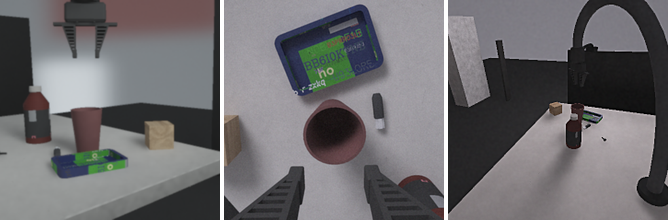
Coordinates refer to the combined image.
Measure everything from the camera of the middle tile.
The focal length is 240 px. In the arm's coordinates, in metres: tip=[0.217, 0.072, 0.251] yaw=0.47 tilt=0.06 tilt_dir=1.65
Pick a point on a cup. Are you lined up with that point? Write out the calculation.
Cup: pixel (334, 133)
Where the gripper would land: (329, 110)
Error right in the image ≈ 0.006 m
Error up in the image ≈ -0.028 m
Image right, in the arm's axes = (cos(yaw), sin(yaw)) = (cos(0.47), sin(0.47)) = (0.892, 0.453)
Image up, in the arm's axes = (-sin(yaw), cos(yaw)) = (-0.453, 0.892)
Move = error right · image right + error up · image up = 0.006 · (0.892, 0.453) + (-0.028) · (-0.453, 0.892) = (0.018, -0.022) m
New position = tip + move = (0.217, 0.072) + (0.018, -0.022) = (0.235, 0.050) m
Length of the move = √(0.018² + (-0.022)²) = 0.028 m
Lined up (within 0.02 m)? 0.028 ≥ 0.02, so no
